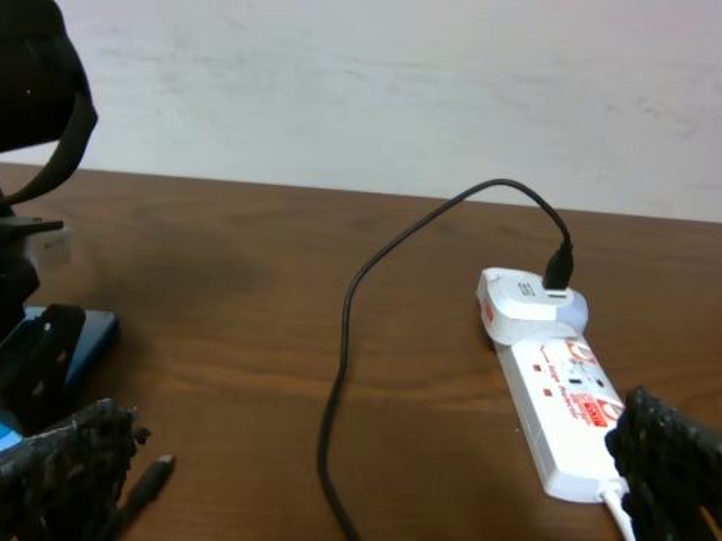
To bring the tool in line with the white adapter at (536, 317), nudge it right.
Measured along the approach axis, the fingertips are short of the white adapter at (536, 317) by 23 cm.
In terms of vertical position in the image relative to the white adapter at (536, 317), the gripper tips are further down.
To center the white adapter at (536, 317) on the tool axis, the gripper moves 12 cm right and 10 cm down.
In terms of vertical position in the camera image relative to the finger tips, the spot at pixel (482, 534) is further down.
